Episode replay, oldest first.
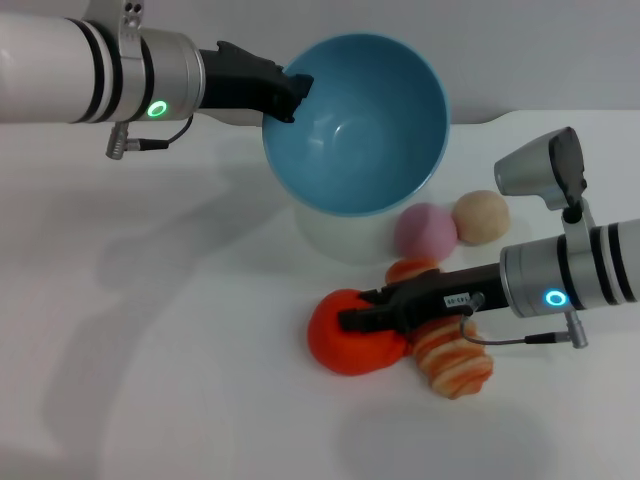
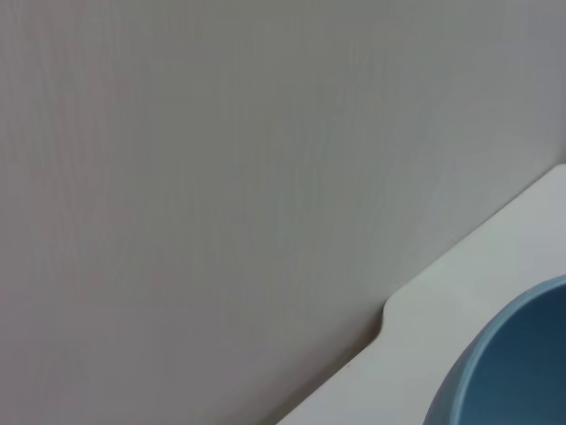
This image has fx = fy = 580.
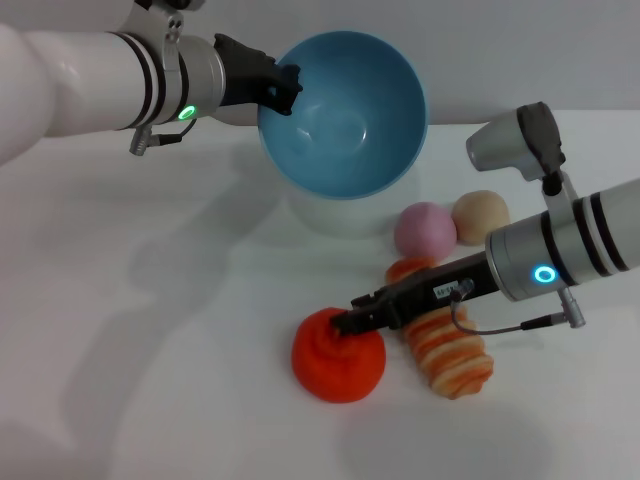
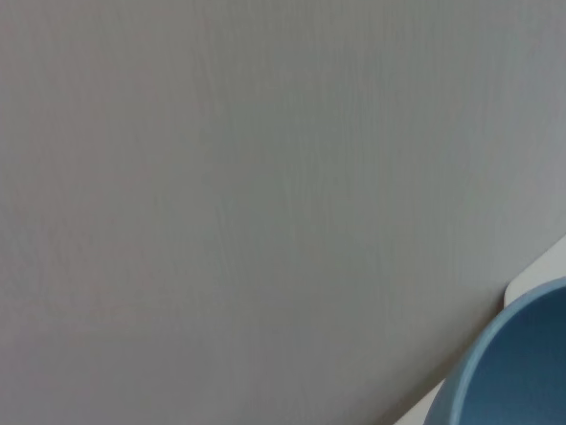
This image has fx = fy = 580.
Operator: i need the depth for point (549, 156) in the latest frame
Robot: That's 45.4 centimeters.
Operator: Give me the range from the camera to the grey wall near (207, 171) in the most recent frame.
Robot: Estimated at 25.4 centimeters.
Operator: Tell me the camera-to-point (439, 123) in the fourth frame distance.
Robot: Roughly 34.8 centimeters from the viewpoint.
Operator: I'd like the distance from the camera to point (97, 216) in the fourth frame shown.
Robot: Roughly 22.9 centimeters.
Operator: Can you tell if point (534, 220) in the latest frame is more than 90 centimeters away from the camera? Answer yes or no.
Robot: no
